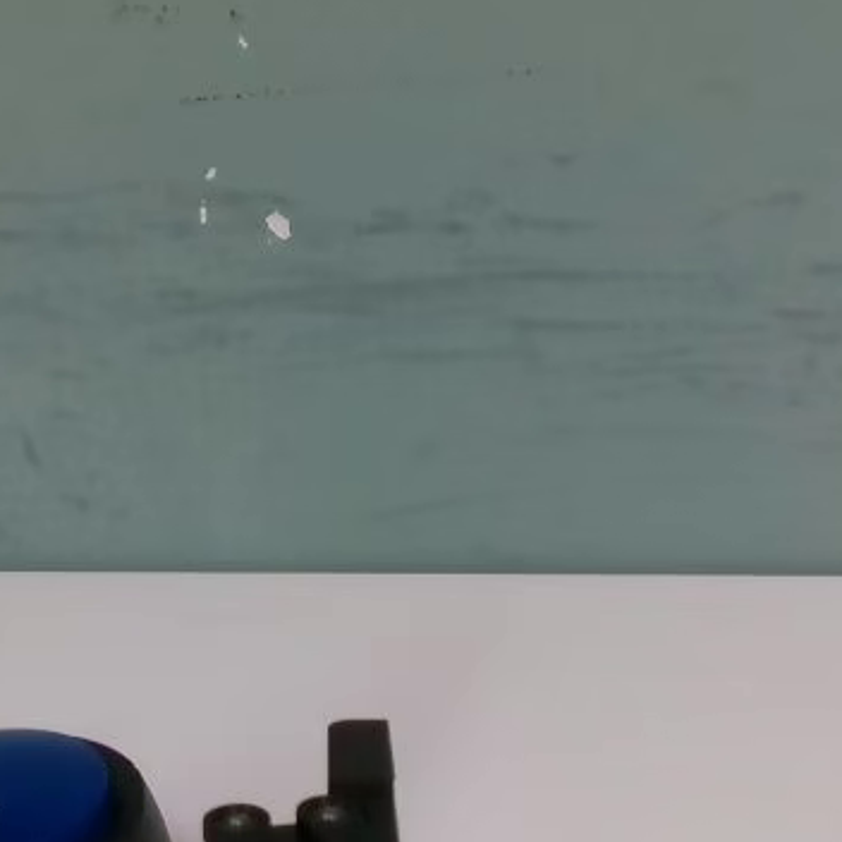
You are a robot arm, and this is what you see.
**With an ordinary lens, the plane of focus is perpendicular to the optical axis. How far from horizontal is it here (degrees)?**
74°

